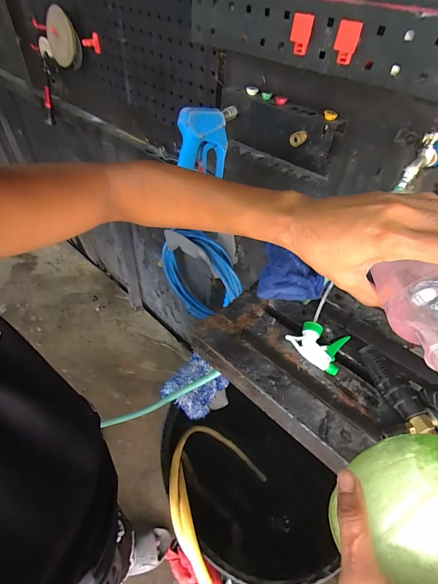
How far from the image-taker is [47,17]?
3.466ft

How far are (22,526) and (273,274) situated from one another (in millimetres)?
460

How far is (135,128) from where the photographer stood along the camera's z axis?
3.584ft

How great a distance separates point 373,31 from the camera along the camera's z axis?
0.41 meters

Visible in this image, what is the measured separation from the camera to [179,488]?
0.73m

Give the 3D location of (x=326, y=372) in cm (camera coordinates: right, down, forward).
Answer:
(16.9, 12.8, 48.0)

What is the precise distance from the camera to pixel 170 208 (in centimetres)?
35.2

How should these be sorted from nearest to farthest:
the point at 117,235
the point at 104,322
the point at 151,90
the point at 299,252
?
the point at 299,252 < the point at 151,90 < the point at 117,235 < the point at 104,322

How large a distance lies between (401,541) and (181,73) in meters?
0.95

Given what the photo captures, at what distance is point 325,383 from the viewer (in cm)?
47.3

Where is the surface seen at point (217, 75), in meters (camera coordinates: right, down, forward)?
(-0.004, -0.512, 0.716)

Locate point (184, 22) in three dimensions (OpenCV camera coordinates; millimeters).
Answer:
(-79, -617, 691)

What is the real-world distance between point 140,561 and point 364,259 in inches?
55.79

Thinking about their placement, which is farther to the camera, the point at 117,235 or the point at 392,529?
the point at 117,235

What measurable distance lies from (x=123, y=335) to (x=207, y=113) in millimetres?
1487

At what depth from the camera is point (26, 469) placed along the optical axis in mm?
296

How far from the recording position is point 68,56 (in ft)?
3.47

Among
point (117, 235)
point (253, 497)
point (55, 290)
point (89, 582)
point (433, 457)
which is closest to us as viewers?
point (433, 457)

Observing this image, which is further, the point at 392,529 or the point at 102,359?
the point at 102,359

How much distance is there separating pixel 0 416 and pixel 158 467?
1.35 meters

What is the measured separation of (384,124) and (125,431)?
5.021 feet

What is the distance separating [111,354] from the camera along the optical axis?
1.77 meters

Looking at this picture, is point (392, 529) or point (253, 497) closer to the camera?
point (392, 529)
